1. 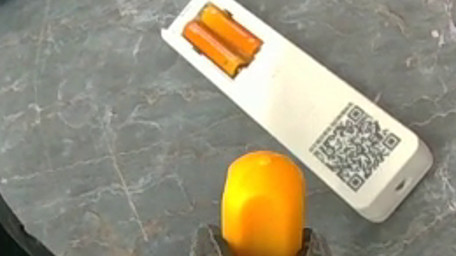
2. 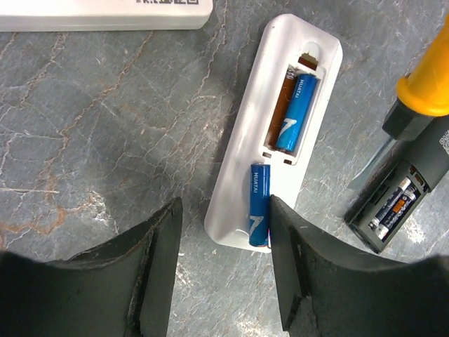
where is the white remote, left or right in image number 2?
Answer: left
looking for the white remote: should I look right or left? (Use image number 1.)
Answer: right
